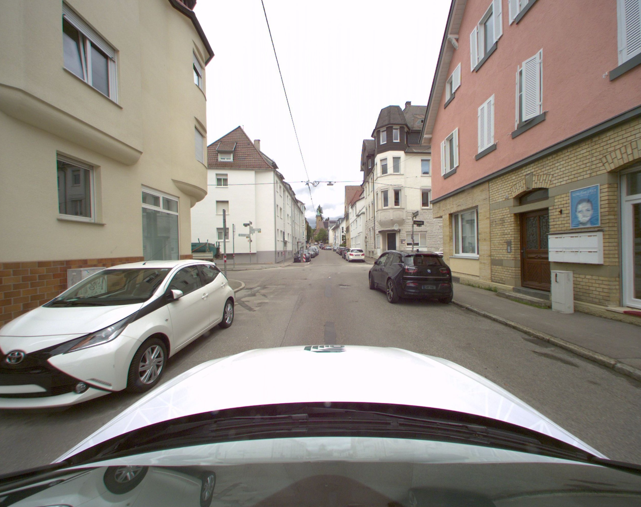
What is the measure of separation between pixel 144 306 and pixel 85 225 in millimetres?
4620

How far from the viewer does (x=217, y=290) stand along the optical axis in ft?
15.4

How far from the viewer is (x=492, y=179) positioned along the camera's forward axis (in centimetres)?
842

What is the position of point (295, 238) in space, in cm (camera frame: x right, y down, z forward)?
(-459, -265, 4495)

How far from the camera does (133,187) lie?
730 cm

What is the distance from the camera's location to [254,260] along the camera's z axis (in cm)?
2637

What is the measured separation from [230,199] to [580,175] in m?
25.4

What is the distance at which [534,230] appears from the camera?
278 inches

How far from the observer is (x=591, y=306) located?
17.6 ft

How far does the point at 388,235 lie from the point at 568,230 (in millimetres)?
20350

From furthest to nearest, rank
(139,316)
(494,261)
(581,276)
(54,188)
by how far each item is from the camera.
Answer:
(494,261)
(581,276)
(54,188)
(139,316)

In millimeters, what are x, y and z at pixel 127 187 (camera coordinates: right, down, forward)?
(-5544, -1880, 7110)

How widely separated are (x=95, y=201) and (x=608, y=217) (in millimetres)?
11663

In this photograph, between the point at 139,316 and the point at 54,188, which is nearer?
the point at 139,316

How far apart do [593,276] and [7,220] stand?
11557 millimetres

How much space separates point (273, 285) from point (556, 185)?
10139 millimetres

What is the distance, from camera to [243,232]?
25908 millimetres

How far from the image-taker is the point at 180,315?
349 centimetres

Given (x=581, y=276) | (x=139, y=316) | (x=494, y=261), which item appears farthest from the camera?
(x=494, y=261)

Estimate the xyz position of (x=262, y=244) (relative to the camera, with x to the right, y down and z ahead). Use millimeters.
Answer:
(-6230, -969, 26506)

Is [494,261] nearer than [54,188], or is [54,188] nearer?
[54,188]

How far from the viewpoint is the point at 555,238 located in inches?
240

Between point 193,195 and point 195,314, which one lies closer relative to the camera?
point 195,314
